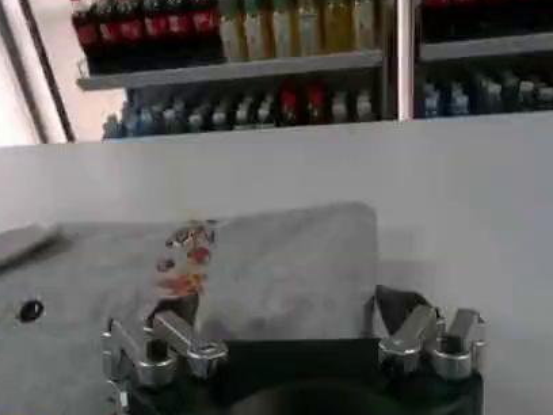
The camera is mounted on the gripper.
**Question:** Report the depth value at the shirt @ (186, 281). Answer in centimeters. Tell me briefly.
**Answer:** The range from the camera to the shirt @ (186, 281) is 30.2 centimeters.

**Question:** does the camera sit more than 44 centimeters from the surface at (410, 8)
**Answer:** yes

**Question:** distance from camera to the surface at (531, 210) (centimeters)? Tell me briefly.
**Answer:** Relative to the camera, the surface at (531, 210) sits at a depth of 33.0 centimeters.

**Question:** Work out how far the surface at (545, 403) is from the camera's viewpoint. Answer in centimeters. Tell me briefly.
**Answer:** From the lens, the surface at (545, 403) is about 19.6 centimeters away.

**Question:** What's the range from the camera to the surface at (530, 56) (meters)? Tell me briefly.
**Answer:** In this image, the depth of the surface at (530, 56) is roughly 1.291 meters.

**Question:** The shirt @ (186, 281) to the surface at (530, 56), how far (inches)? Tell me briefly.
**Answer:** Measured in 3D, the distance from the shirt @ (186, 281) to the surface at (530, 56) is 53.7 inches.

